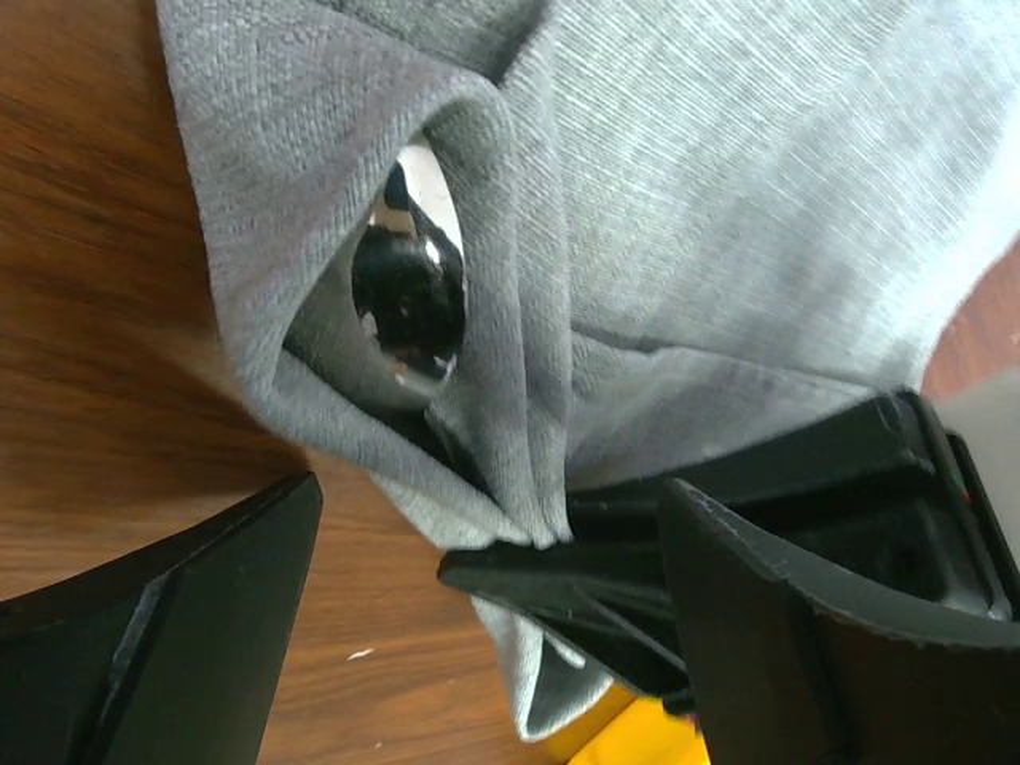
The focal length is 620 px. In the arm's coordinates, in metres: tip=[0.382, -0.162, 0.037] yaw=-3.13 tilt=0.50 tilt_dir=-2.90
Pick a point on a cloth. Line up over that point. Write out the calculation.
Cloth: pixel (735, 207)
Spot straight below the gripper: (486, 490)
Gap right in the picture ≈ 0.088 m
Gap up in the picture ≈ 0.042 m
Picture right, in the arm's axes = (cos(yaw), sin(yaw)) = (cos(-3.13), sin(-3.13)) = (-1.000, -0.012)
Picture up, in the arm's axes = (-sin(yaw), cos(yaw)) = (0.012, -1.000)
Move = gap right × picture right + gap up × picture up = 0.088 × (-1.000, -0.012) + 0.042 × (0.012, -1.000) = (-0.087, -0.043) m
Goal = tip + move = (0.382, -0.162) + (-0.087, -0.043) = (0.295, -0.205) m
Distance to move = √((-0.087)² + (-0.043)²) = 0.097 m
Lined up already (within 0.02 m)? 0.097 ≥ 0.02, so no
